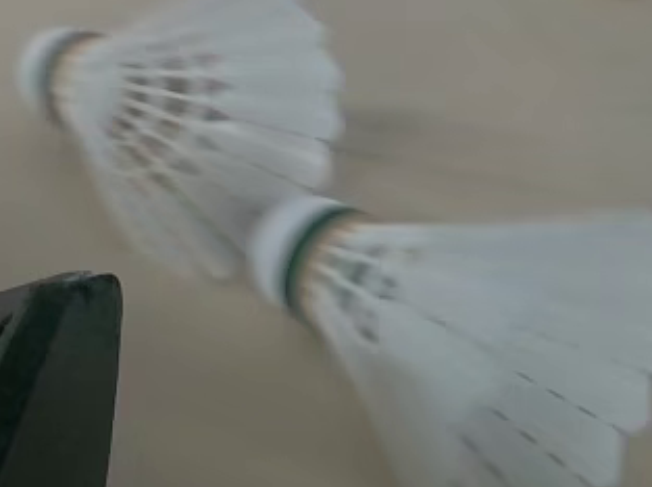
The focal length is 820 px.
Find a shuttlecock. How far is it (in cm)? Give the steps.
Location: (203, 115)
Endpoints: (96, 184), (317, 20)
Apparent span = sqrt((317 - 96)^2 + (184 - 20)^2) = 275 px
Physical span: about 6.8 cm
Depth = focal length * physical span / apparent span = 820 * 6.8 / 275 = 20.3 cm
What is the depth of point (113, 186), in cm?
19.4
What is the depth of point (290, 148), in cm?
19.6
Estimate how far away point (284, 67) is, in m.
0.200
